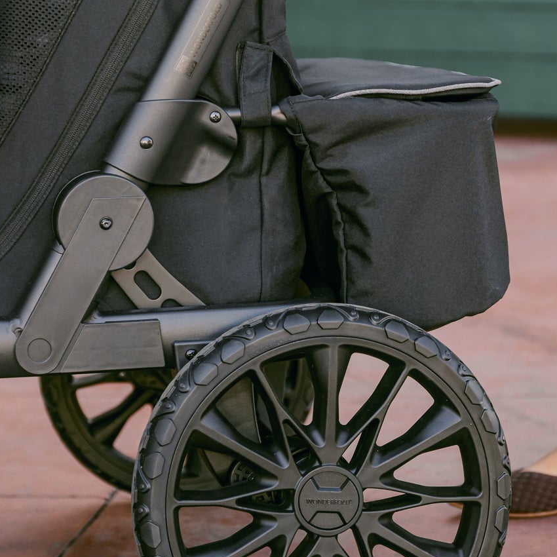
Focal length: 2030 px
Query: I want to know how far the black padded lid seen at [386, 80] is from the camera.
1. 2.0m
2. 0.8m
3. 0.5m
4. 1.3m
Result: 1
